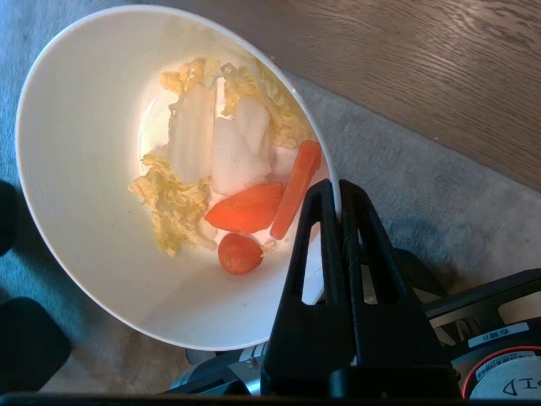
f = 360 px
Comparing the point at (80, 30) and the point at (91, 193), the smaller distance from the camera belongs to the point at (80, 30).
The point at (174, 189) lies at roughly 165 mm from the camera.
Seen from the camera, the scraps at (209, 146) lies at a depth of 157 mm.
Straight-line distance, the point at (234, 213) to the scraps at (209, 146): 30 mm.
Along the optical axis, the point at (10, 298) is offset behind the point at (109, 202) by 1061 mm.
